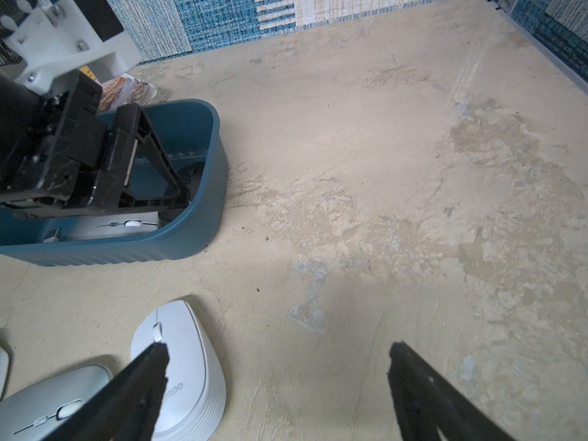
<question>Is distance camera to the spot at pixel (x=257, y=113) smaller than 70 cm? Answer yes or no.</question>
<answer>yes</answer>
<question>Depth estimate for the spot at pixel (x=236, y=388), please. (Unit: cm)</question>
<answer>around 18.7 cm</answer>
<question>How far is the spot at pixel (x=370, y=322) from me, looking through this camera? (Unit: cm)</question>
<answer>around 20.0 cm</answer>
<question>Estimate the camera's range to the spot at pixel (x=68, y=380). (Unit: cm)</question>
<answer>around 18.4 cm</answer>
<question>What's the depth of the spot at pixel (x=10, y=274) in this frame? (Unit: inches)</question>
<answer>around 10.2 in</answer>
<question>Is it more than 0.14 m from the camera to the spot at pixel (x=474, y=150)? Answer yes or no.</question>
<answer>yes</answer>
